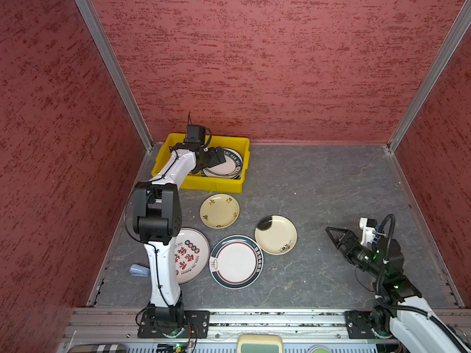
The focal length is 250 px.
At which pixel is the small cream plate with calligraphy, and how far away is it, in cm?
(219, 210), 99.4 cm
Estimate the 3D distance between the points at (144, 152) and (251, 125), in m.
0.561
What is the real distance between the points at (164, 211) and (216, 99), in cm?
64.6
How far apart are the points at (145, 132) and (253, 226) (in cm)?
69.7
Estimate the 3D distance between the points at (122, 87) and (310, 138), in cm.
85.2
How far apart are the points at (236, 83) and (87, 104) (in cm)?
52.4
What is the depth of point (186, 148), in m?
0.742
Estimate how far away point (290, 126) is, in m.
1.201
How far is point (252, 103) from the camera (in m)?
1.102
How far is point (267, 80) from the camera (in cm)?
101.5
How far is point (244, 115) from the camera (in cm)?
115.0
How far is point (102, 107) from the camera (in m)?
0.918
